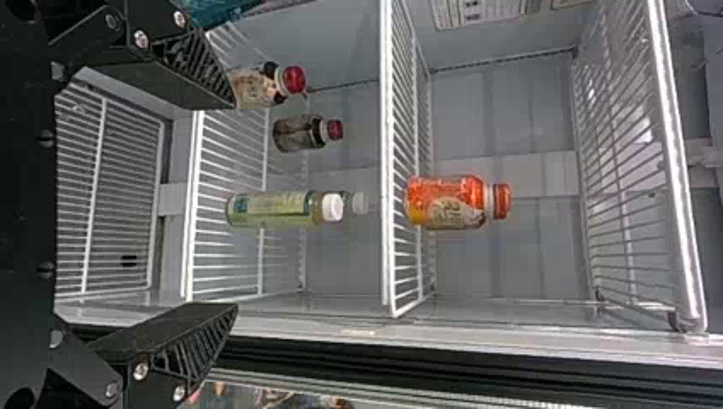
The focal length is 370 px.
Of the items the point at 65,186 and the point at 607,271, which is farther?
the point at 65,186

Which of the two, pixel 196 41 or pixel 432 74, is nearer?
pixel 196 41

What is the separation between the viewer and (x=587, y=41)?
2.023 ft

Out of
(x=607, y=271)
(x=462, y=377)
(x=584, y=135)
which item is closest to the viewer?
(x=462, y=377)

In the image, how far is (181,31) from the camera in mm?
128

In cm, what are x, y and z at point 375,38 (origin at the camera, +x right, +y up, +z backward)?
(1.6, 29.5, -66.2)

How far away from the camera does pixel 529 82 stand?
73.3 cm

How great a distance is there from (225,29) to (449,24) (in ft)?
1.21

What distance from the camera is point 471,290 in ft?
2.40

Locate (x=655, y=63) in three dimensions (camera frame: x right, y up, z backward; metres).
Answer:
(0.286, 0.138, -0.364)

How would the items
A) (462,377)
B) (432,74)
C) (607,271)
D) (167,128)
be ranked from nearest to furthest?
(462,377), (607,271), (432,74), (167,128)

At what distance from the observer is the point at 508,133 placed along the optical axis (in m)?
0.74

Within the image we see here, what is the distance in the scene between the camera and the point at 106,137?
87.5 cm

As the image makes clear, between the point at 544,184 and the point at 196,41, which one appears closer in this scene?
the point at 196,41

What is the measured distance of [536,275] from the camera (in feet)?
2.30

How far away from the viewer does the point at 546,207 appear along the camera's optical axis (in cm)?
70.3

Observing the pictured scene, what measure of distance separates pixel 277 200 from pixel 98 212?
22.22 inches

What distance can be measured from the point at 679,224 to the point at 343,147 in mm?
625

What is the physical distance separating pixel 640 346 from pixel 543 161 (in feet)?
1.58

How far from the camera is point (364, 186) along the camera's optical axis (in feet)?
2.63

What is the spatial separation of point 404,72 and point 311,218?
0.26m

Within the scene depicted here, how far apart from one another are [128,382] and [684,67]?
878 millimetres

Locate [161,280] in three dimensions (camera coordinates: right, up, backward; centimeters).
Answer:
(-55.0, -20.7, -98.3)
